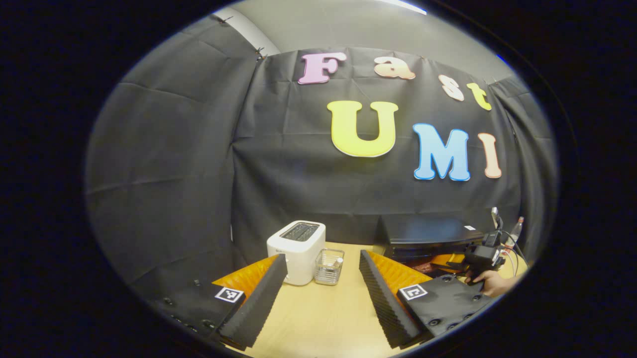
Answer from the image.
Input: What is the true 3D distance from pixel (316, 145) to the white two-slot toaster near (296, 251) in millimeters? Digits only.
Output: 543
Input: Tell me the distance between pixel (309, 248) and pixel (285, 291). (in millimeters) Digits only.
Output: 191
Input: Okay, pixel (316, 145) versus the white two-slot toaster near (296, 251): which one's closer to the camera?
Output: white two-slot toaster near (296, 251)
